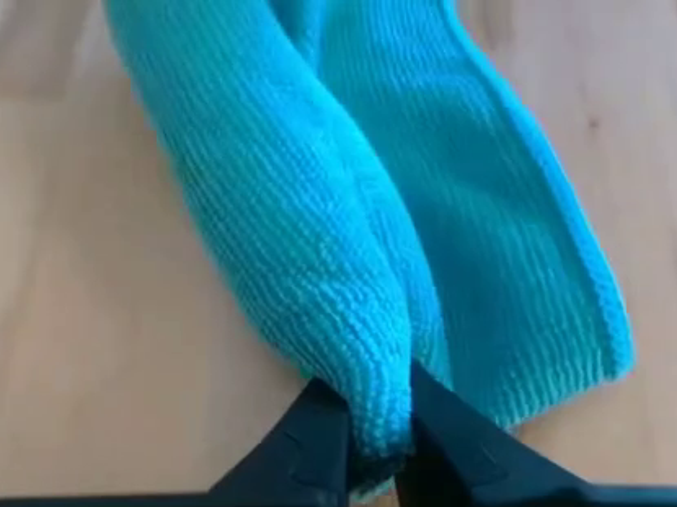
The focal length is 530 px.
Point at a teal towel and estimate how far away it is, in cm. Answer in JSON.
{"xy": [384, 202], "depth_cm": 12.0}
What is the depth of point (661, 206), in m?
0.126
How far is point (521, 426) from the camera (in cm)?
11.0
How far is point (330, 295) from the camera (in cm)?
10.3
